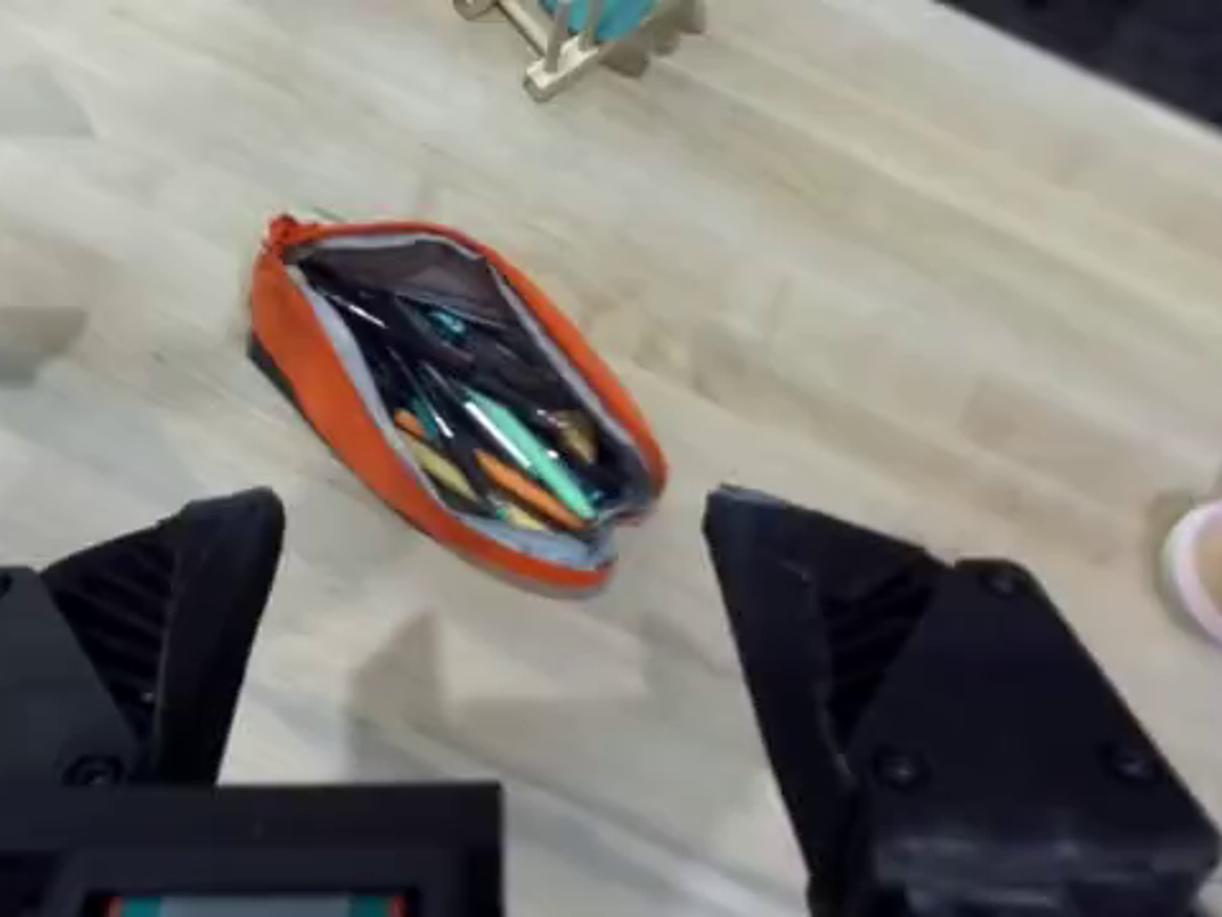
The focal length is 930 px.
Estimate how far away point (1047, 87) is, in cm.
58.1
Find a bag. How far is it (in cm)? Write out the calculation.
Pixel: (454, 396)
Endpoints: (281, 216), (612, 548)
Apparent size = √((612 - 281)² + (548 - 216)²) = 469 px
True size ≈ 22.1 cm
Distance from the camera = focal length × true size / apparent size = 930 × 22.1 / 469 = 43.8 cm
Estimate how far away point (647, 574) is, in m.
0.485
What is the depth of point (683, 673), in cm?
47.4
